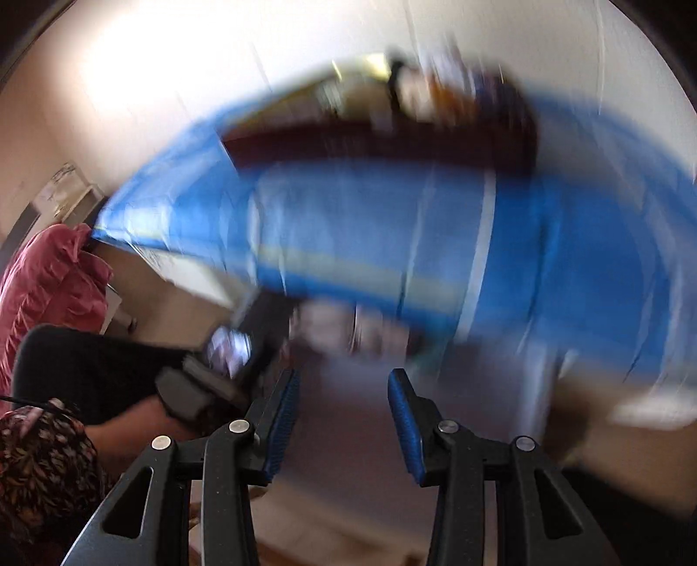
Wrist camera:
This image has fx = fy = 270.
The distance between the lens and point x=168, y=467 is 0.052 metres.
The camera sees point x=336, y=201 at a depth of 0.197 metres.
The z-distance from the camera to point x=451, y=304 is 0.160 metres.
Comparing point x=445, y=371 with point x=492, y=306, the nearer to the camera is point x=492, y=306.
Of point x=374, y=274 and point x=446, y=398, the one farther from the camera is point x=446, y=398.
